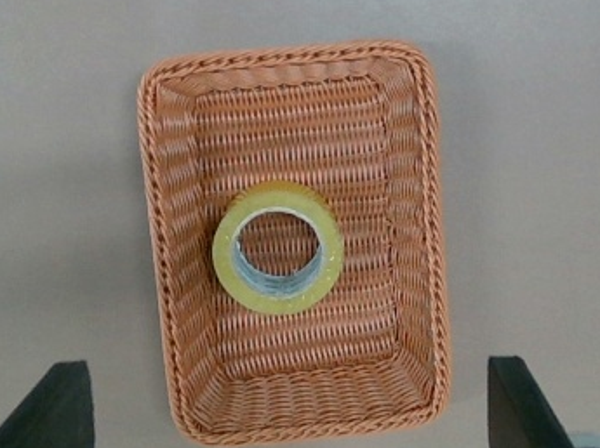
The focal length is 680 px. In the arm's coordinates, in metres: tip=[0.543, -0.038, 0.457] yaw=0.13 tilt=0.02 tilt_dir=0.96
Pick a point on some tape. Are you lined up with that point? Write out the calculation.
Tape: pixel (263, 292)
Where the gripper would land: (311, 141)
Offset right in the picture ≈ -0.044 m
Offset up in the picture ≈ -0.128 m
Picture right, in the arm's axes = (cos(yaw), sin(yaw)) = (cos(0.13), sin(0.13)) = (0.992, 0.130)
Picture up, in the arm's axes = (-sin(yaw), cos(yaw)) = (-0.130, 0.992)
Move = offset right × picture right + offset up × picture up = -0.044 × (0.992, 0.130) + (-0.128) × (-0.130, 0.992) = (-0.027, -0.133) m
Target = tip + move = (0.543, -0.038) + (-0.027, -0.133) = (0.516, -0.171) m
Length of the move = √((-0.027)² + (-0.133)²) = 0.136 m
Lined up (within 0.02 m)? 0.136 ≥ 0.02, so no
